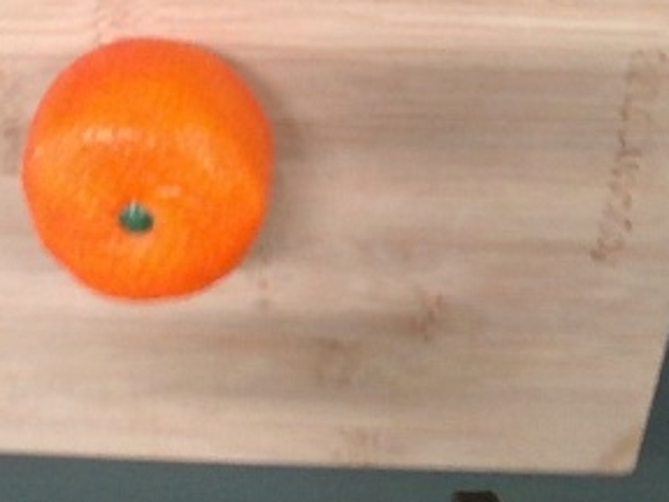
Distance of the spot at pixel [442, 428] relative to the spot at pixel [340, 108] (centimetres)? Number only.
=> 12.4
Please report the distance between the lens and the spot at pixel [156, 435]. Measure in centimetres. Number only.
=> 32.0
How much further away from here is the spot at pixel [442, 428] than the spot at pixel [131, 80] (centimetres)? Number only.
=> 10.6
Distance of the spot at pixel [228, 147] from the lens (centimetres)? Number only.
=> 22.0
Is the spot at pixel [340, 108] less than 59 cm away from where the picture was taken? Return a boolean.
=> True
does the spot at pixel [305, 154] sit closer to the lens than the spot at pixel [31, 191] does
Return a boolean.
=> False
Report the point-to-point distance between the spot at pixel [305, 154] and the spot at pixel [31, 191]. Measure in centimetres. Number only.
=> 8.6
